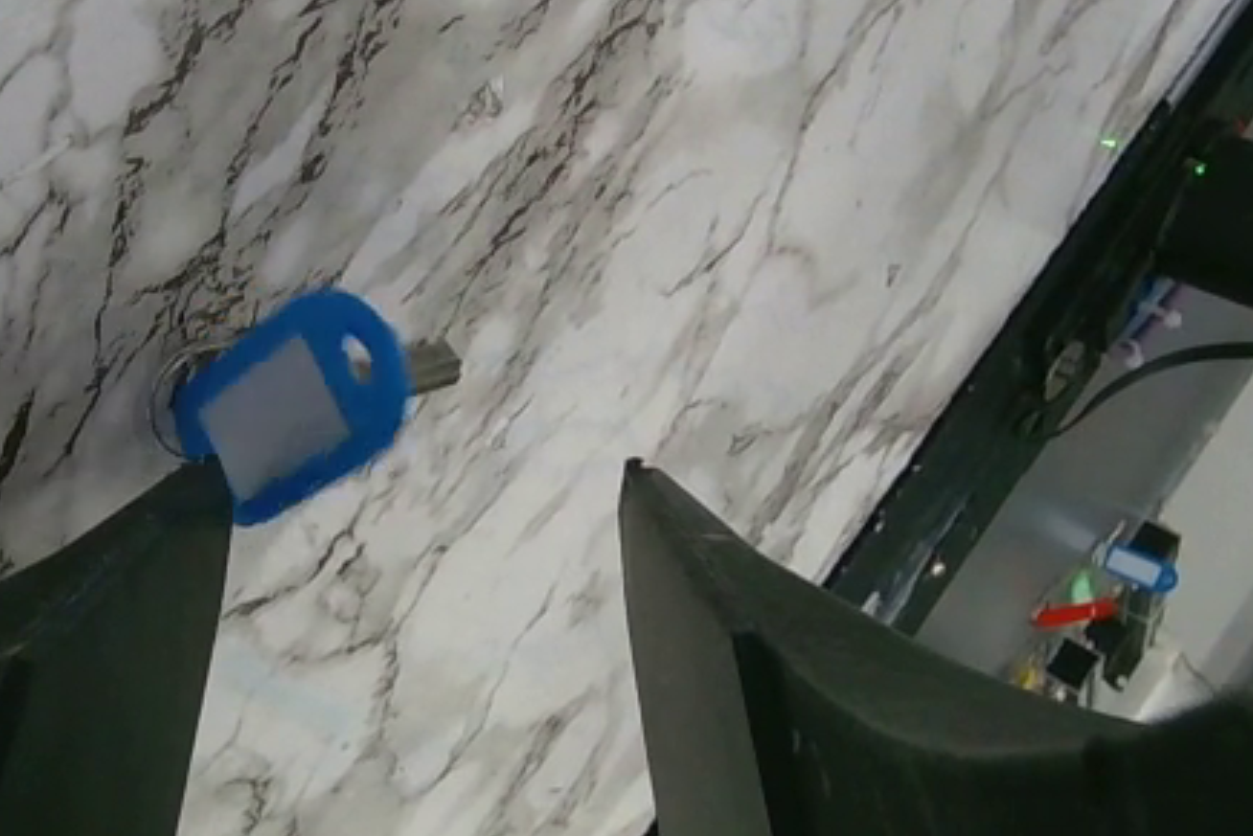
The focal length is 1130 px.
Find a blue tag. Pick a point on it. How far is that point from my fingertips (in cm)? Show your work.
Where the fingertips would meet: pixel (422, 494), depth ≈ 14.9 cm
Blue tag: pixel (300, 403), depth ≈ 15.1 cm
Forward = object depth − fingertip depth = 15.1 − 14.9 = 0.2 cm
Right of the fingertips ≈ -1.6 cm
Down from the fingertips ≈ -1.2 cm
Straight-line distance = √(forward² + right² + down²) = √(0.2² + (-1.6)² + (-1.2)²) = 2.0 cm
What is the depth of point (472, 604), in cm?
23.9
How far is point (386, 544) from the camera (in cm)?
20.9
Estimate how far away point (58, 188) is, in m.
0.134
